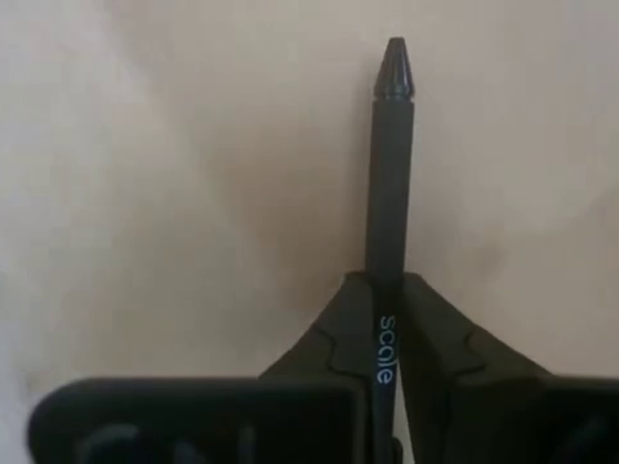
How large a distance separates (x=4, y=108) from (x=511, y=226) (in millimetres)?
135

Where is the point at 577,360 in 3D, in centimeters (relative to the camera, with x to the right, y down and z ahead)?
(8.4, 4.0, 12.6)

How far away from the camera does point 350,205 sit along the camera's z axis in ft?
0.374

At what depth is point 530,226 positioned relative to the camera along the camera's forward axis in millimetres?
120

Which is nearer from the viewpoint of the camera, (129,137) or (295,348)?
(295,348)

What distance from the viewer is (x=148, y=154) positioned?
10.8cm

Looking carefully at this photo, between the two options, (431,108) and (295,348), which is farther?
(431,108)

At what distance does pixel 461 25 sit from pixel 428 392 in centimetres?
9.7

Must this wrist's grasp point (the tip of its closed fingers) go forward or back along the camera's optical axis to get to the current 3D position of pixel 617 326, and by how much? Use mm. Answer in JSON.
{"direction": "forward", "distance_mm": 18}

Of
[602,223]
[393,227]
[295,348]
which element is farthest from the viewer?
[602,223]

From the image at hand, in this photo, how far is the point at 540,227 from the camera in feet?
0.395

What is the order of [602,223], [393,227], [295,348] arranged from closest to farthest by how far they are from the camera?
[295,348], [393,227], [602,223]

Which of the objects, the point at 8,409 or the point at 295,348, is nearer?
the point at 295,348

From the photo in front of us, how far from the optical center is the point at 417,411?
7.7 cm

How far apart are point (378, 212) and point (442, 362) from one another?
4.7 cm

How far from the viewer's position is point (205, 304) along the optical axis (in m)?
0.113

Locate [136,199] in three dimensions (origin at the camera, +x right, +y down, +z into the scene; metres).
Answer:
(-0.044, -0.008, 0.109)

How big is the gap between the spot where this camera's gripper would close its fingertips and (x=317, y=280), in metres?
0.018

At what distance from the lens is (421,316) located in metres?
0.077

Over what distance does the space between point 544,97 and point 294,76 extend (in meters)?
0.073

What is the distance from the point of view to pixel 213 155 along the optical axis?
109 millimetres

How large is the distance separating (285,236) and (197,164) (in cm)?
2.9

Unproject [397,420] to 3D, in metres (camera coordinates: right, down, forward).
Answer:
(0.025, 0.053, 0.116)

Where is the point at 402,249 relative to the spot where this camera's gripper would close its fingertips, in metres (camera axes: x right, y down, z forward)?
(0.005, -0.014, -0.006)

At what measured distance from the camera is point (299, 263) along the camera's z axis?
4.49 inches

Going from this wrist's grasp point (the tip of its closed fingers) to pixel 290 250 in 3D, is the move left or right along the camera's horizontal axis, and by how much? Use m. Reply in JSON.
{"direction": "left", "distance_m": 0.023}

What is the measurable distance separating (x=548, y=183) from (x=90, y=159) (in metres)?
0.126
